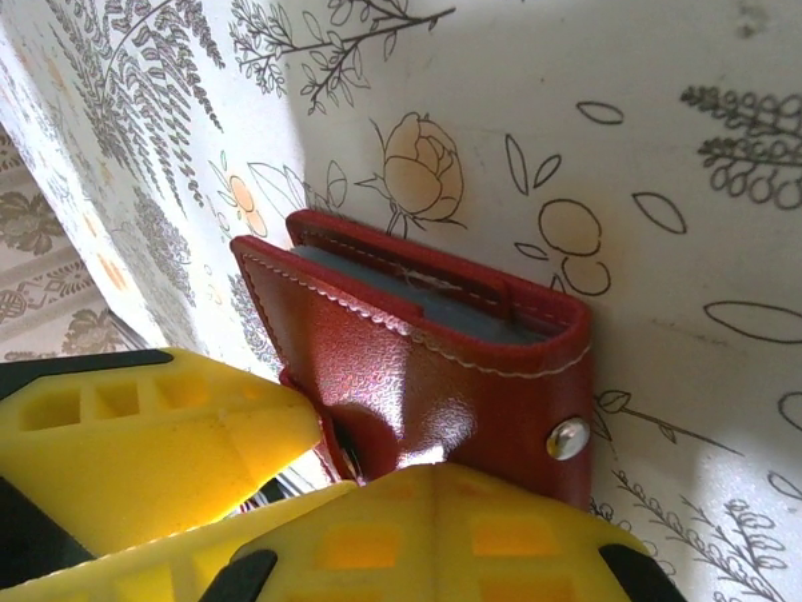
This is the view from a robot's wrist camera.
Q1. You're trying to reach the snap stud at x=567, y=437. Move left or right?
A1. Right.

